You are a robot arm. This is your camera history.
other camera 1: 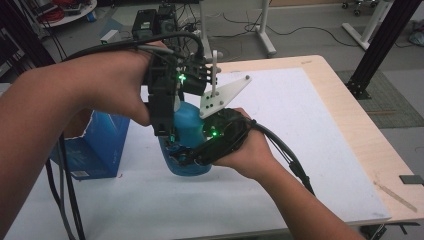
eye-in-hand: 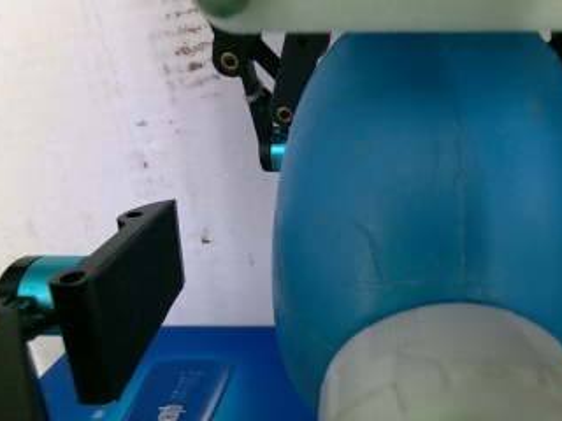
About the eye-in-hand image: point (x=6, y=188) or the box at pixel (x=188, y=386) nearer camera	The box at pixel (x=188, y=386)
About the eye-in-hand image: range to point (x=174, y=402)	0.27 meters
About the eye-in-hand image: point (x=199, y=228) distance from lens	0.32 meters
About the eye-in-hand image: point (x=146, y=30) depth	0.27 meters
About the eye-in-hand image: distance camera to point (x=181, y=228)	0.32 meters
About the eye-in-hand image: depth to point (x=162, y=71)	0.28 meters
